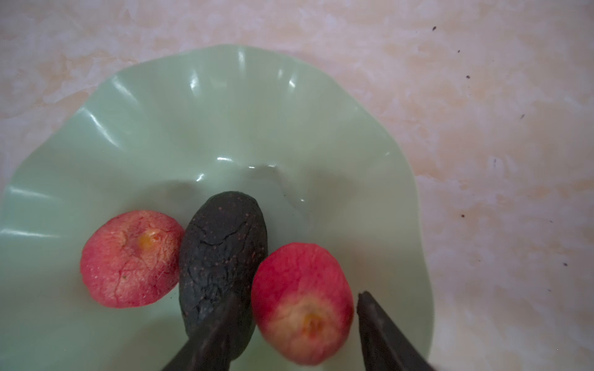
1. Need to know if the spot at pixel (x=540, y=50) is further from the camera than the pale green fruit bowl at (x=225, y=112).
yes
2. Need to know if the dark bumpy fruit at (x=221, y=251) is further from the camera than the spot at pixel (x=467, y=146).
no
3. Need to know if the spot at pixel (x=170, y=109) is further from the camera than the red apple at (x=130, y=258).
yes
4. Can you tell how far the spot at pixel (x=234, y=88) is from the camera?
13.7 cm
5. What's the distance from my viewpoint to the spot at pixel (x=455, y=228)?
15.8 cm
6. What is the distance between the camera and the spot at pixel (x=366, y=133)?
11.5 cm
